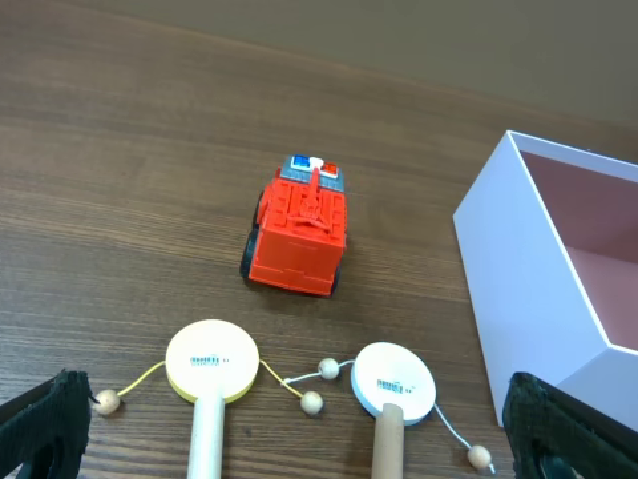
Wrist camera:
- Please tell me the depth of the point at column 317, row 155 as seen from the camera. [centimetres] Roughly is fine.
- 41 centimetres.
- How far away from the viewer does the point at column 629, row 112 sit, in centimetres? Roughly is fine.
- 64 centimetres.
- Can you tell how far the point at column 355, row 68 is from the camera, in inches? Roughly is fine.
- 22 inches.
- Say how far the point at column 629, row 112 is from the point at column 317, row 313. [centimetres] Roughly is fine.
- 62 centimetres.
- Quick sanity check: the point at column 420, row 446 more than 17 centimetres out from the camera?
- Yes.
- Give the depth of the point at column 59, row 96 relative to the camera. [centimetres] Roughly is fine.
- 38 centimetres.
